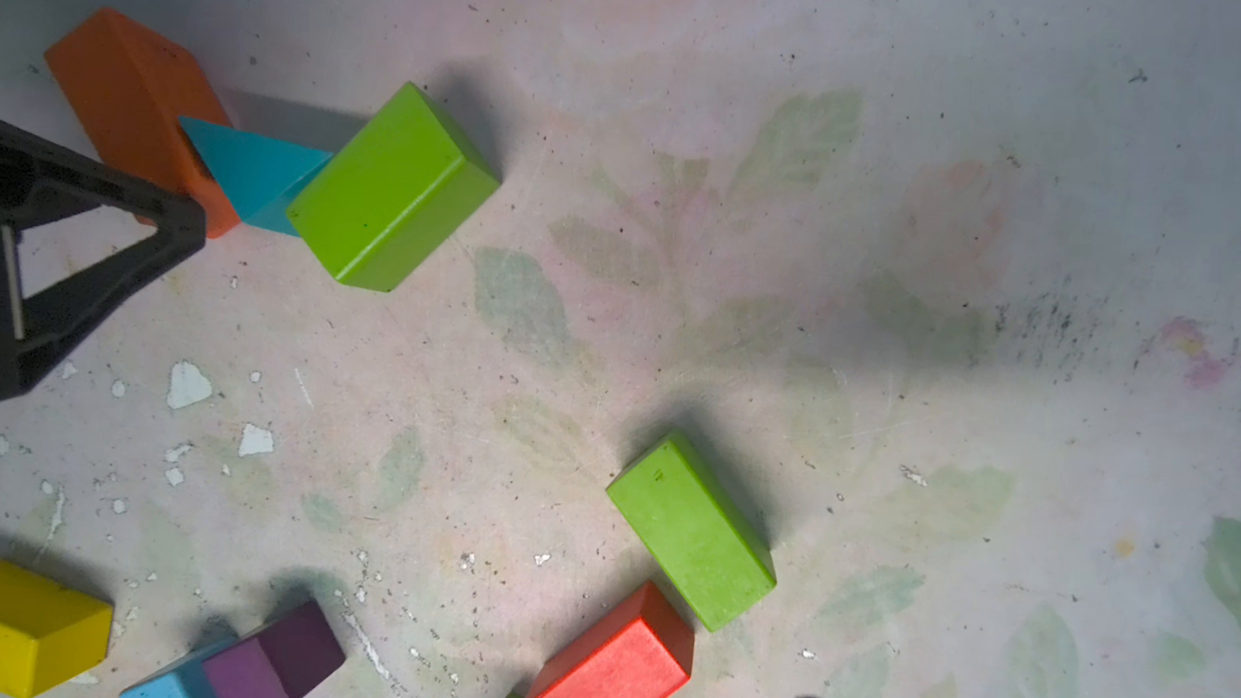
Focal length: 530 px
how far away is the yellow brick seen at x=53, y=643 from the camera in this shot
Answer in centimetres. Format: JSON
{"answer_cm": 21.7}
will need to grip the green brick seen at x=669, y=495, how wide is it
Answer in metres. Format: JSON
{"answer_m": 0.032}
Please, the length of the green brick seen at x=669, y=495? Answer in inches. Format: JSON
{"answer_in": 2.4}
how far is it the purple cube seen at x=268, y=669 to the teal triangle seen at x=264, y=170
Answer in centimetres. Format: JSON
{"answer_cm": 17.1}
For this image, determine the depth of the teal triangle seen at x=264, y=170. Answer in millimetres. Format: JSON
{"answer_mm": 180}
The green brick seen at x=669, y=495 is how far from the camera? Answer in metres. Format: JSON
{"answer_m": 0.182}
